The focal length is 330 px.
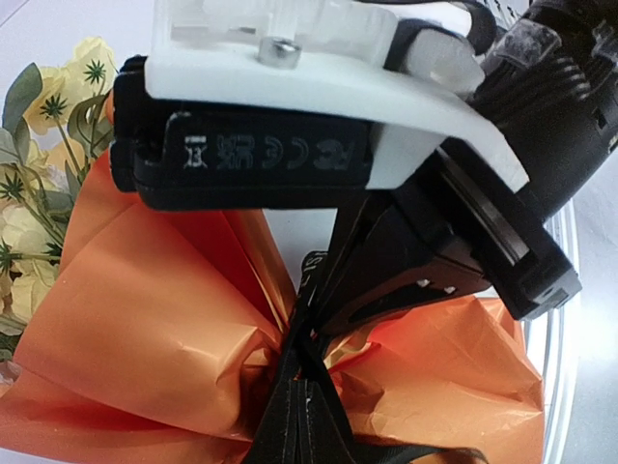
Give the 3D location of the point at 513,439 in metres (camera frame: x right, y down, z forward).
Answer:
(0.111, 0.112, 0.122)

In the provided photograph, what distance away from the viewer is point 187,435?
0.12 m

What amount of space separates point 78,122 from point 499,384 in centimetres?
29.2

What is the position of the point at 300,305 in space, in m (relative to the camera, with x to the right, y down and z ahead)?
(0.000, 0.036, 0.144)

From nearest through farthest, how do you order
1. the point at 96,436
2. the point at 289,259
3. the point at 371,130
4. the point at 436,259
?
the point at 371,130 < the point at 436,259 < the point at 96,436 < the point at 289,259

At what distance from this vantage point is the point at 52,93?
17.6cm

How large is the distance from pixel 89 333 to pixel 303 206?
97mm

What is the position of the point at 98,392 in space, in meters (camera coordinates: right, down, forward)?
(-0.078, 0.064, 0.099)

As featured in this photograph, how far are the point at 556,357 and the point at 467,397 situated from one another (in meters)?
0.16

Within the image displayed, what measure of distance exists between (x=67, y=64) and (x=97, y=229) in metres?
0.18

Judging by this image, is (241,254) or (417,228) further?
(241,254)

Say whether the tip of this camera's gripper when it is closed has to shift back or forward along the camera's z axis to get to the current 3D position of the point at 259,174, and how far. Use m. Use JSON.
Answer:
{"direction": "back", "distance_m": 0.038}

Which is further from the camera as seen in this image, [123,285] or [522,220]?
[123,285]

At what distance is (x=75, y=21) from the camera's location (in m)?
0.30

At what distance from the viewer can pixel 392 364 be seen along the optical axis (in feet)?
0.47

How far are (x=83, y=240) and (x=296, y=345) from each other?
0.330ft

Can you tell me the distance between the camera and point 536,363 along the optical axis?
20.7cm

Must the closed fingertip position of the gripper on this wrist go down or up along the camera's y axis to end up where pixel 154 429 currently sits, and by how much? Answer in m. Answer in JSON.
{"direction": "down", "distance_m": 0.039}

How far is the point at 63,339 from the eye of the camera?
96 millimetres

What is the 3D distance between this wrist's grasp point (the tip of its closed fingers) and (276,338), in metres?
0.04

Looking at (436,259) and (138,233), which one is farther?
(138,233)

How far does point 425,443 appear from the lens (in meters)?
0.11

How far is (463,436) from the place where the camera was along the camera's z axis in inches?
4.67

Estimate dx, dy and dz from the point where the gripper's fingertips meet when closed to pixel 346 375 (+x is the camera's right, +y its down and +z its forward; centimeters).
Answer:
(2.1, 1.7, 4.7)

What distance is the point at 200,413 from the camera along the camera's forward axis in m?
0.11

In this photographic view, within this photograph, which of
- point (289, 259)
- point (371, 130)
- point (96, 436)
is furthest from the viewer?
point (289, 259)

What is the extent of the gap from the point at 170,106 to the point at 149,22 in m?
0.37
